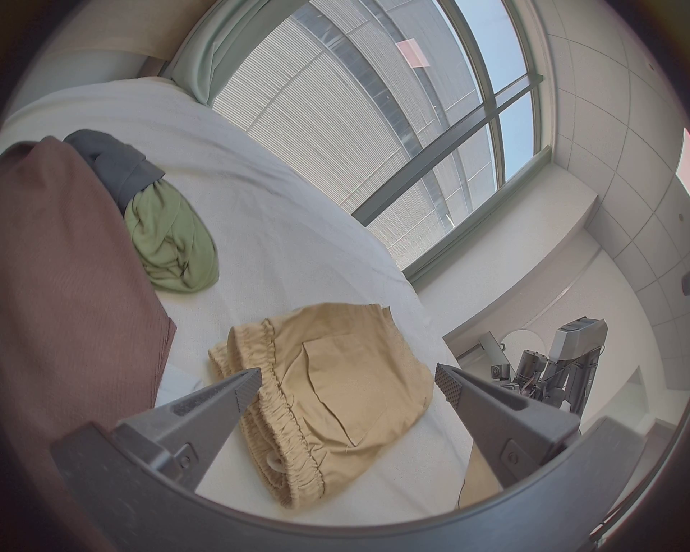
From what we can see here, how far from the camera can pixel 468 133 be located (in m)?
1.083

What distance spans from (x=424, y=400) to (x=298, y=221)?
53.0cm

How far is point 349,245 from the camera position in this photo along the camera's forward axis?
2.423 feet

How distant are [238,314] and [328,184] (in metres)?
1.310

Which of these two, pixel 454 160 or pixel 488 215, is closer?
pixel 454 160

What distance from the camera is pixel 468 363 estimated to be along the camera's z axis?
2.100 meters

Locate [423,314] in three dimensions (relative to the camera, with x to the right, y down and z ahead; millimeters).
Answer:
(469, 226, 1043)

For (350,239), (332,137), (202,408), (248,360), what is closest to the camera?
(202,408)

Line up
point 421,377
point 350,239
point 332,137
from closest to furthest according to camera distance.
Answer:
point 421,377 < point 350,239 < point 332,137

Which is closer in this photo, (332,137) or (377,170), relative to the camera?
(332,137)

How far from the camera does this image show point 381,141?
114.8 centimetres

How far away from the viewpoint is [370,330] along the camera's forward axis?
333 millimetres

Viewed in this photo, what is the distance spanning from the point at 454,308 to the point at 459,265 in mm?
491

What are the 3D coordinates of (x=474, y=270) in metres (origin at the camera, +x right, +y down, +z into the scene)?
(1.433, -0.067, 1.803)

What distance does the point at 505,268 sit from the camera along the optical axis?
1600 millimetres

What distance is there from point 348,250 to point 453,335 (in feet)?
6.724

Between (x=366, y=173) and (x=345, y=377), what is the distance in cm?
144.0

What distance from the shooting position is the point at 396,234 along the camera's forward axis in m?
1.812

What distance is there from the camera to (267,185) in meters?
0.488

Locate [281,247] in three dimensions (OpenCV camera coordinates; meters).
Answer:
(-0.121, -0.055, 0.345)

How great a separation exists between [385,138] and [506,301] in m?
2.377

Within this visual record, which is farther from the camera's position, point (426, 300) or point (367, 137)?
point (426, 300)

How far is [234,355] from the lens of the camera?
122 millimetres
